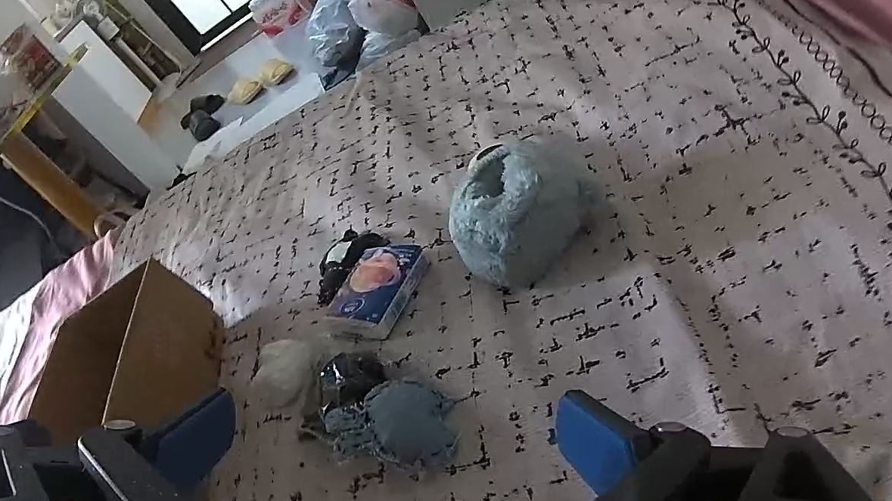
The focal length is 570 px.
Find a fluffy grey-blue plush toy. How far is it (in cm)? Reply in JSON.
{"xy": [521, 202], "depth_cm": 30.3}
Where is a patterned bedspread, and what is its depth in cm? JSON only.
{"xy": [782, 256], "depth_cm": 24.7}
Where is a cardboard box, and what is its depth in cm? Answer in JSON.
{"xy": [139, 355], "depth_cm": 37.3}
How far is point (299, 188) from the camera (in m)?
0.589
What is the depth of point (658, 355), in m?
0.257
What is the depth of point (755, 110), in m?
0.313
